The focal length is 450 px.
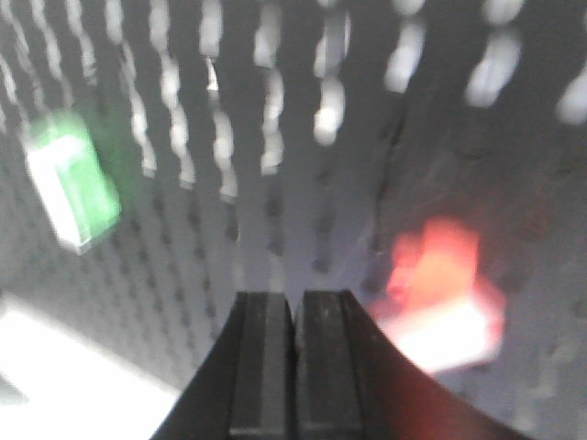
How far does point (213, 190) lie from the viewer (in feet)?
0.506

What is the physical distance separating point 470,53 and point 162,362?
0.228 metres

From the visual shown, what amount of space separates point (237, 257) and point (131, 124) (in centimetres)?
6.0

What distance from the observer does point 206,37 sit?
12.3 cm

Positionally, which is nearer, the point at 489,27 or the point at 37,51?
the point at 489,27

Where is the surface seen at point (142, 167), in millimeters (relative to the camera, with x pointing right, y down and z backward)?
(-55, -14, -167)

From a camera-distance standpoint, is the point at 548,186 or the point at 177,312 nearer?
the point at 548,186

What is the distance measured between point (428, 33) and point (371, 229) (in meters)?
0.056

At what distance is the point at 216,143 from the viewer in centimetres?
14.2

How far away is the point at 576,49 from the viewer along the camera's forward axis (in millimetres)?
86

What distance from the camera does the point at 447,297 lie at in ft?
0.430

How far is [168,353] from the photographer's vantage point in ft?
0.804

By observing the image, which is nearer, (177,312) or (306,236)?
(306,236)

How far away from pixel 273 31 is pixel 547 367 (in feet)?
0.382

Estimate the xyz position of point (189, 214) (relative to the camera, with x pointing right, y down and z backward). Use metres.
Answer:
(-0.038, 0.003, -0.168)

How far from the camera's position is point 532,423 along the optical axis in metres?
0.141

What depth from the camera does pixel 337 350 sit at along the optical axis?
81 millimetres
